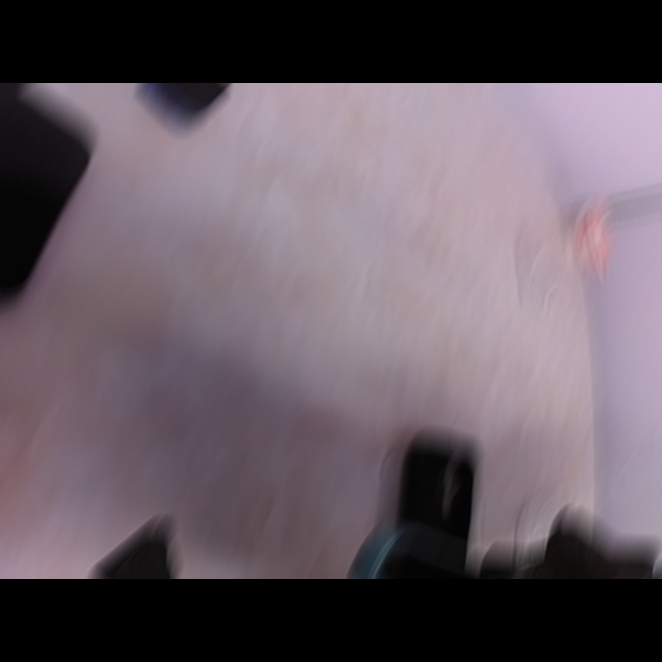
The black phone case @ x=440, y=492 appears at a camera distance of 0.29 meters.
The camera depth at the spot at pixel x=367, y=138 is 0.28 meters.
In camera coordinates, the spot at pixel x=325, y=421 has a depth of 0.22 meters.
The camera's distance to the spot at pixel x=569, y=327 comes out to 0.61 meters.
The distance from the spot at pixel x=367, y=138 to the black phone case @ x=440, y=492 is 0.24 meters.
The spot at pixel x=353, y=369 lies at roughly 0.24 meters from the camera.
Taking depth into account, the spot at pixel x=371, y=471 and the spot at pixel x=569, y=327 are 0.49 meters apart.
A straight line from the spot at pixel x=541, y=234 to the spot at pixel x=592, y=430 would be 0.35 meters long.
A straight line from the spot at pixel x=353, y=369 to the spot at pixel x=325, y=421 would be 0.03 meters long.
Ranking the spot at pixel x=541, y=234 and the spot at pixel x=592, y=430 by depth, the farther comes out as the spot at pixel x=592, y=430.
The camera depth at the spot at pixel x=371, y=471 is 0.25 meters.
